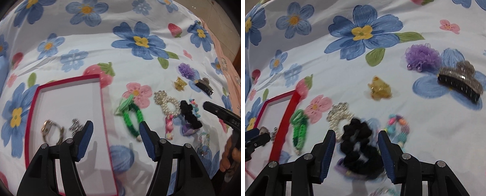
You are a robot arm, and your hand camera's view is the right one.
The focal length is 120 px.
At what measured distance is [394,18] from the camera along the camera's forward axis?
0.365 meters

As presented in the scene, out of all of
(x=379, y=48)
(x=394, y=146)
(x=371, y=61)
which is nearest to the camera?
(x=394, y=146)

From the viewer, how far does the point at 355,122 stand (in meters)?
0.183

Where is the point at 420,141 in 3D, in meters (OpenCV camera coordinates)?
(0.080, 0.061, 0.156)

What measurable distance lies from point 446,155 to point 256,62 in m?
0.846

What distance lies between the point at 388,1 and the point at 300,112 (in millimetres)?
475

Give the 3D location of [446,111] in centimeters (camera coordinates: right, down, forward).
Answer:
(12.9, 2.0, 16.3)

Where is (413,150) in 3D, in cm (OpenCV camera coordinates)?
(6.9, 7.2, 15.2)

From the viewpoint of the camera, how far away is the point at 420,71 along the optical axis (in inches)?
9.32

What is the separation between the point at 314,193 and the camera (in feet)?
0.463

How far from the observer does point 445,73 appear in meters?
0.179

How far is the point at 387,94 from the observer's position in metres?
0.223

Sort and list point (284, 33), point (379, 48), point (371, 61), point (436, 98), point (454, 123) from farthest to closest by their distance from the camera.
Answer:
point (284, 33)
point (379, 48)
point (371, 61)
point (436, 98)
point (454, 123)

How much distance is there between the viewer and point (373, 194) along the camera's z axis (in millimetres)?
126

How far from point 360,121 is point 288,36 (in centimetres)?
49.7

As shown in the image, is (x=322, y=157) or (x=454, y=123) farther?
(x=454, y=123)

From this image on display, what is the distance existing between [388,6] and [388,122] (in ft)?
1.388

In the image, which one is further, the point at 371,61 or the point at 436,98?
the point at 371,61

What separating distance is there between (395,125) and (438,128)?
6.9 centimetres

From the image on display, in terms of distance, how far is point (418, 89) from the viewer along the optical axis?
0.208 meters

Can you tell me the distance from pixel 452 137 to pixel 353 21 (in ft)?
1.544

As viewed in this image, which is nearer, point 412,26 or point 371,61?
point 371,61

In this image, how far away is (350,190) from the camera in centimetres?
13.8
